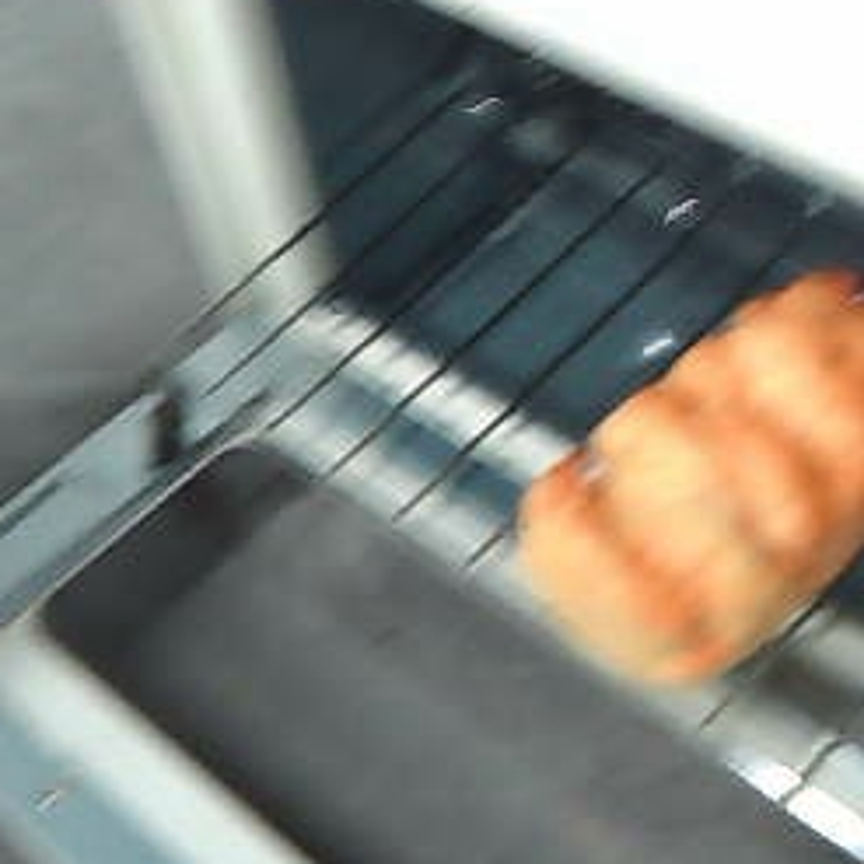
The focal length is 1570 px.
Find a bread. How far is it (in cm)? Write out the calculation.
Pixel: (725, 494)
Edge pixels: (666, 375), (838, 573)
Apparent span = √((838 - 666)² + (573 - 375)²) = 262 px
True span ≈ 5.6 cm
Depth = focal length × true span / apparent span = 1570 × 5.6 / 262 = 33.6 cm
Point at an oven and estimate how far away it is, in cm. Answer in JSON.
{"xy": [540, 43], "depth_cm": 29.7}
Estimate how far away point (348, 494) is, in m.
0.487
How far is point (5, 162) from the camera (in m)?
0.603
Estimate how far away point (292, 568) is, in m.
0.482
